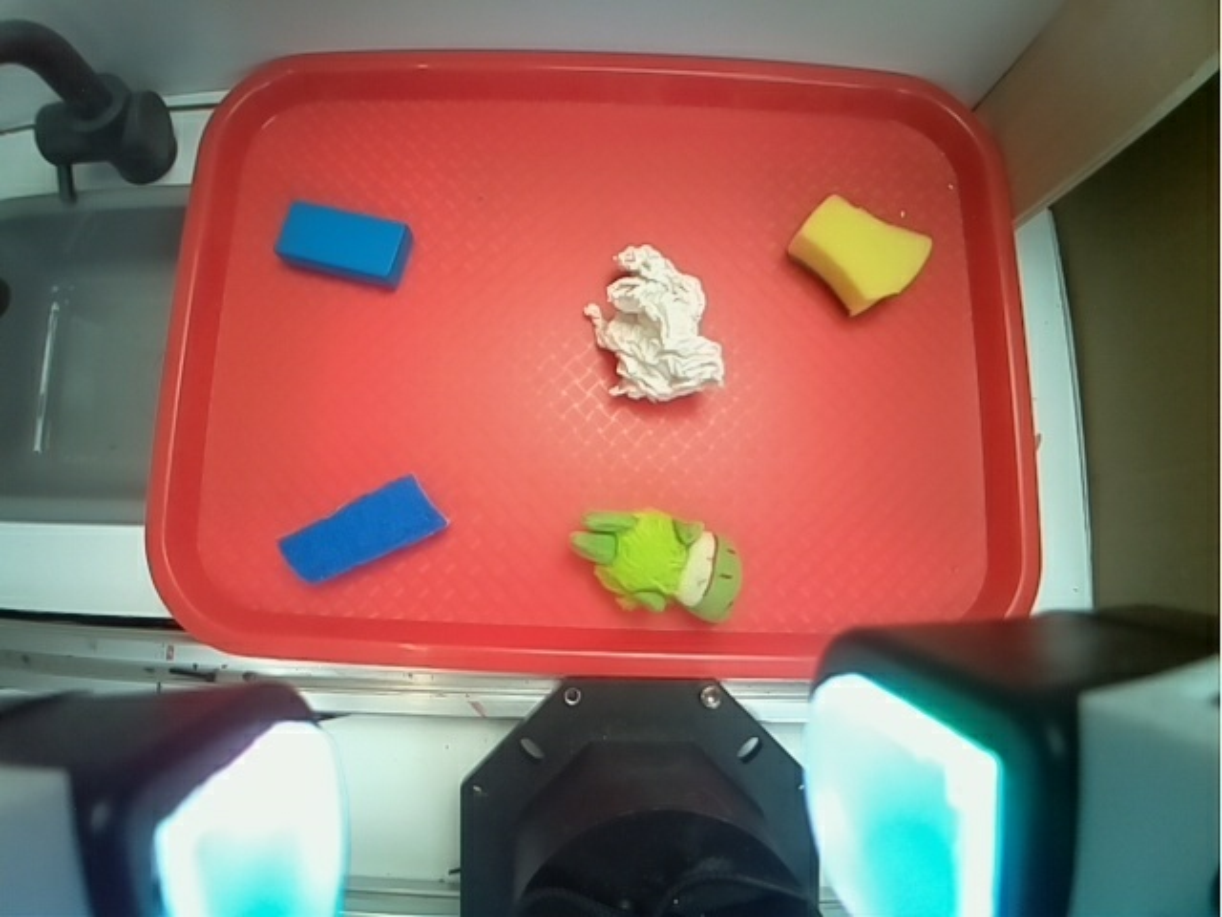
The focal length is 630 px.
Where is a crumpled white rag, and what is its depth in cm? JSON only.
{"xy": [659, 323], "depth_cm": 27.7}
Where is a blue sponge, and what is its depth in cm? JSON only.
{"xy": [363, 530], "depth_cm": 27.4}
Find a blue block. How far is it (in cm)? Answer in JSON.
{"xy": [344, 241], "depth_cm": 29.2}
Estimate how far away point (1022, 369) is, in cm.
28.7
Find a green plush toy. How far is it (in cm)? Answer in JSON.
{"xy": [659, 560], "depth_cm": 26.0}
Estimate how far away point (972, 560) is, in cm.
28.9
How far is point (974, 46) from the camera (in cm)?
28.9
